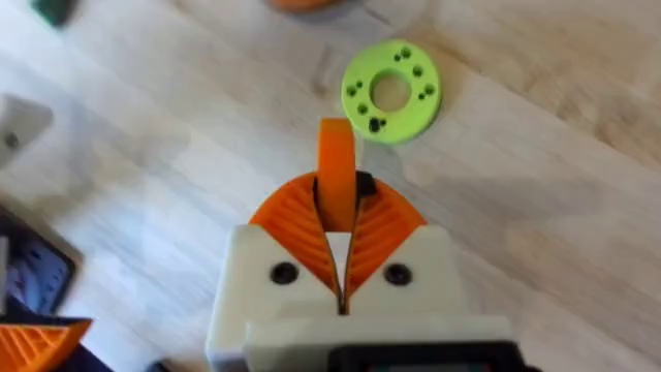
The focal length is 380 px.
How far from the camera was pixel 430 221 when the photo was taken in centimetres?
35.9

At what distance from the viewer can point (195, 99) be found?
40.2 centimetres

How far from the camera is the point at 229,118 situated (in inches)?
15.57

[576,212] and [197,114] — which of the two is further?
[197,114]

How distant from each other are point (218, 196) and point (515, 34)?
0.334 meters

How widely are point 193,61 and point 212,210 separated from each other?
161 mm

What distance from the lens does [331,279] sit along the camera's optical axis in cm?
14.5

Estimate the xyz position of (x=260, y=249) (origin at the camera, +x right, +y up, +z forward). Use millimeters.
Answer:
(-29, -27, 147)

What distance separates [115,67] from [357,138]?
0.928 ft

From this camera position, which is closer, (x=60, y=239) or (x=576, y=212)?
(x=576, y=212)

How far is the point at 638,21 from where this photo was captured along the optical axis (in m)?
0.344

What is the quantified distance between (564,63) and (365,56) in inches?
7.30

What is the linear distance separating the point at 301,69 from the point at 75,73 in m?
0.261

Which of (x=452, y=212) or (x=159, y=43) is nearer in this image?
(x=452, y=212)

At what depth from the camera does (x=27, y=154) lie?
0.432 m

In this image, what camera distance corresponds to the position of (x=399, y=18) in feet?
1.228

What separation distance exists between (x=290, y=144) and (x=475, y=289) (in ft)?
0.740

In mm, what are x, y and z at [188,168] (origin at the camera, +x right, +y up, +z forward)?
(-155, 13, 400)

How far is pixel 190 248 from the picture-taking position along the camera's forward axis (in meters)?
0.394

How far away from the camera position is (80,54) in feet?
1.393

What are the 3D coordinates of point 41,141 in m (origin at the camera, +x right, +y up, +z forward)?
(-0.334, 0.045, 0.429)
